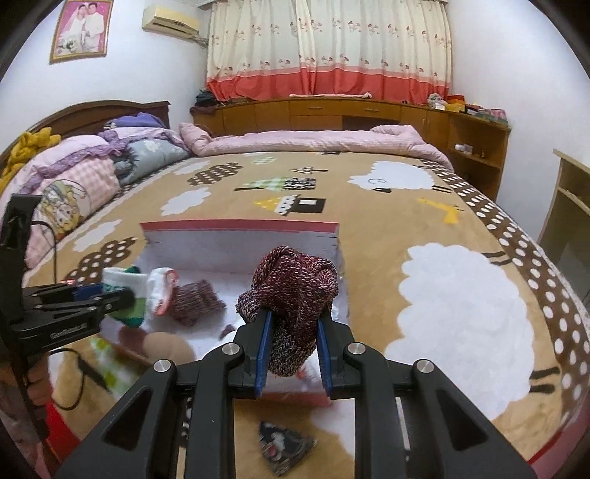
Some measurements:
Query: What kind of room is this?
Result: Bedroom
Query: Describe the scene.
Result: A gripper with black and blue jaws holds a dark red, speckled knitted item above an open box on a large bed. Another gripper is at the left, near a green and white item. Pillows, patterned curtains, wooden cabinets and a framed picture are in the background.
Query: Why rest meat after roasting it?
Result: To help it keep its juices
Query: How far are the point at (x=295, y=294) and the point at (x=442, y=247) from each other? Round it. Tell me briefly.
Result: Just about 0.3 m.
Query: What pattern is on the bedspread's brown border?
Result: It has white polka dots.
